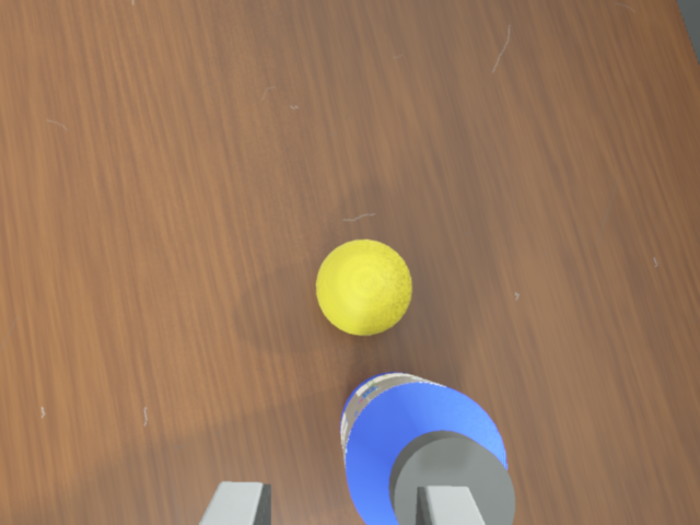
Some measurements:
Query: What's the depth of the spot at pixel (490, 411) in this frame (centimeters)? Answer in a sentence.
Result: Along the camera's viewing axis, the spot at pixel (490, 411) is 26.0 centimetres out.
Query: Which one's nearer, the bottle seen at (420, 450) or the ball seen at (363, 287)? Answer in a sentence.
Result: For the bottle seen at (420, 450) versus the ball seen at (363, 287), closer to the camera is the bottle.
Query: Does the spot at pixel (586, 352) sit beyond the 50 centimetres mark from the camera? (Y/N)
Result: N
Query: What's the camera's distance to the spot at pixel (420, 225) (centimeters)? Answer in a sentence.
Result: The depth at the spot at pixel (420, 225) is 27.2 centimetres.
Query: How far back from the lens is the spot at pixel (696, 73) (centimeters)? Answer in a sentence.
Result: The distance between the lens and the spot at pixel (696, 73) is 29.1 centimetres.
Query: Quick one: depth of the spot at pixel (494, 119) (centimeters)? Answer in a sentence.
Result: In this image, the depth of the spot at pixel (494, 119) is roughly 28.2 centimetres.
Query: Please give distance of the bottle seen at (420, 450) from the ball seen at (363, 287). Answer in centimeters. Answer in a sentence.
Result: The vector from the bottle seen at (420, 450) to the ball seen at (363, 287) has a length of 9.6 centimetres.
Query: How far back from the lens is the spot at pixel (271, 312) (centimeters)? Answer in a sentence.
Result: Seen from the camera, the spot at pixel (271, 312) lies at a depth of 26.3 centimetres.
